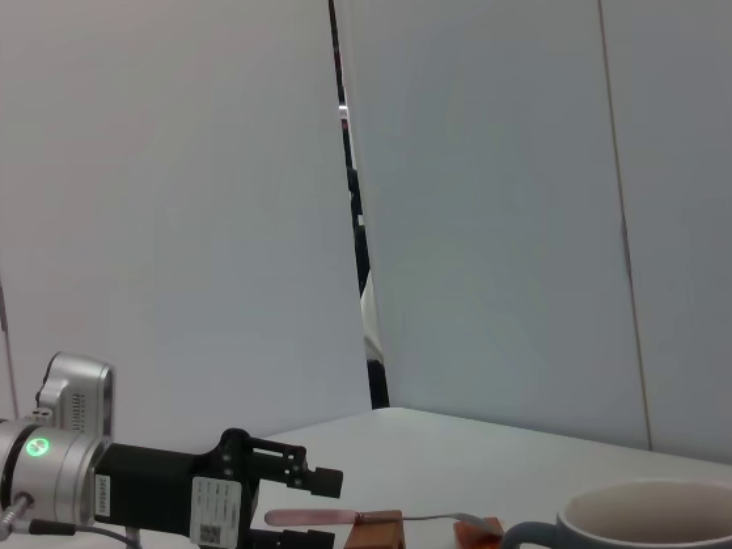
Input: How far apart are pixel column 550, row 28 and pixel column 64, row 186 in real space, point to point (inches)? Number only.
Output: 19.7
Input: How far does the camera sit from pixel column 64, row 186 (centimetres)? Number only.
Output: 81.7
